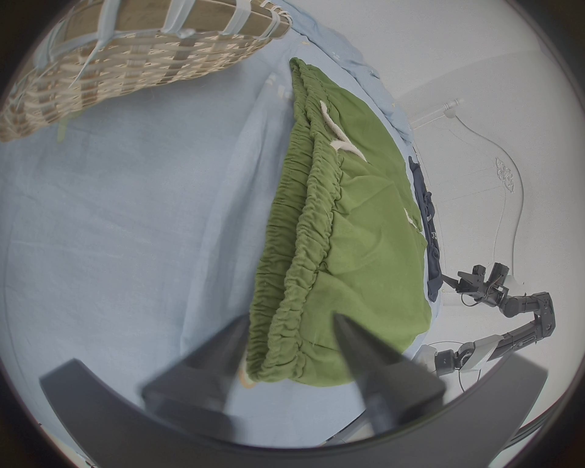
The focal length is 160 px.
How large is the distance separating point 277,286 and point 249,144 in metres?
0.100

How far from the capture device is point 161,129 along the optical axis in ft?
0.224

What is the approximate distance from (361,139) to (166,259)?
0.752ft

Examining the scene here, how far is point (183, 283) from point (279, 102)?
176 mm

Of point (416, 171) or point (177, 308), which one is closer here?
point (177, 308)

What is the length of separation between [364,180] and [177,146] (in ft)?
0.472

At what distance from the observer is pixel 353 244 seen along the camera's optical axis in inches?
4.47

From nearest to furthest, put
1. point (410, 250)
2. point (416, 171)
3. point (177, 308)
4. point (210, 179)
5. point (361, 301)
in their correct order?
point (177, 308) → point (210, 179) → point (361, 301) → point (410, 250) → point (416, 171)

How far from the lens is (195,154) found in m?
0.081

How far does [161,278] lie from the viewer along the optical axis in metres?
0.061

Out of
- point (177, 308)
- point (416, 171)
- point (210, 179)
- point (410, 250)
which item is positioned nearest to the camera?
point (177, 308)

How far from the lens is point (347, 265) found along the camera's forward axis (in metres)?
0.108

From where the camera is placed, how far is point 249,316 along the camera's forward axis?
0.084 m

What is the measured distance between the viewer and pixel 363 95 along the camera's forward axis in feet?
1.356

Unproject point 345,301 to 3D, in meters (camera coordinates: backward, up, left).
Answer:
(-0.107, -0.050, -0.039)

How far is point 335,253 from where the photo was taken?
10.2 cm

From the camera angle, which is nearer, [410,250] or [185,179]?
[185,179]

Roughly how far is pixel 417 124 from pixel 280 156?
1527 millimetres

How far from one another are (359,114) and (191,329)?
0.866 feet

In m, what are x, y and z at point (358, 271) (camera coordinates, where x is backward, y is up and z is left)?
(-0.117, -0.029, -0.052)

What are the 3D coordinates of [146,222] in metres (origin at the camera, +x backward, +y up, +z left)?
(-0.061, 0.006, 0.073)

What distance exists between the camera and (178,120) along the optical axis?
7.5cm
